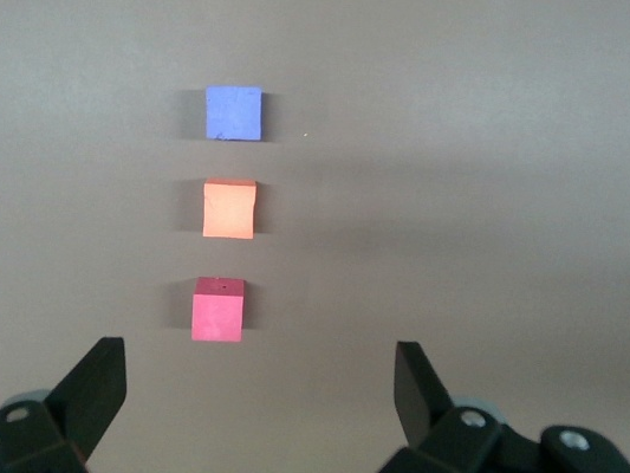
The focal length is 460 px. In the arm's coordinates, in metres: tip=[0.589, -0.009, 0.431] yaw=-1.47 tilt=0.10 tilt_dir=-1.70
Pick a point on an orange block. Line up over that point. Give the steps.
Orange block: at (229, 198)
Where the gripper would land: (249, 212)
Offset right in the image ≈ -0.022 m
Offset up in the image ≈ 0.017 m
Image right, in the arm's axes = (cos(yaw), sin(yaw)) = (cos(-1.47), sin(-1.47)) = (0.101, -0.995)
Image up, in the arm's axes = (-sin(yaw), cos(yaw)) = (0.995, 0.101)
Move = offset right × image right + offset up × image up = -0.022 × (0.101, -0.995) + 0.017 × (0.995, 0.101) = (0.015, 0.024) m
New position = tip + move = (0.589, -0.009) + (0.015, 0.024) = (0.604, 0.015) m
Length of the move = √(0.015² + 0.024²) = 0.028 m
Lined up already (within 0.02 m)? 0.028 ≥ 0.02, so no
